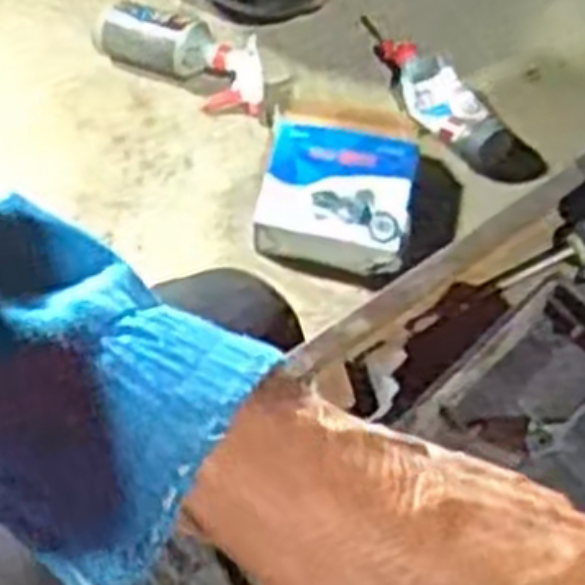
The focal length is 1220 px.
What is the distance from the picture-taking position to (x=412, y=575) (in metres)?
0.306

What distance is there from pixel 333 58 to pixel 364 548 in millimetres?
1254

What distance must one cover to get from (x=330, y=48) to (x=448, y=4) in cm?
15.4

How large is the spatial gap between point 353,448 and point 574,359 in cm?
13.7

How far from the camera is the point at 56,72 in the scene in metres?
1.432

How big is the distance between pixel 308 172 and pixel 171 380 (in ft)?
3.356

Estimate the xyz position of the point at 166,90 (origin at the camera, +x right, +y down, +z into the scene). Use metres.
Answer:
(-0.148, -0.237, 1.417)

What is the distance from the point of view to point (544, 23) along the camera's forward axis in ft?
4.801

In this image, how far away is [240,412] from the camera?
309 mm

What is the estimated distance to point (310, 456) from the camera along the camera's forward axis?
311 mm

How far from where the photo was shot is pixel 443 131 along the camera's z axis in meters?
1.383

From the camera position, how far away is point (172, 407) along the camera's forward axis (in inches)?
11.89

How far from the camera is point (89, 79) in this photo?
142.9 centimetres

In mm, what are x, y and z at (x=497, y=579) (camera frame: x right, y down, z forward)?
(49, 68, 307)

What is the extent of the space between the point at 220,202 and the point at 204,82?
0.147 metres

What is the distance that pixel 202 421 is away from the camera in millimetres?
302

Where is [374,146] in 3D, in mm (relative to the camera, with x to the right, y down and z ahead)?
(88, -159, 1329)

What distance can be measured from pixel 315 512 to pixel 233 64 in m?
1.141
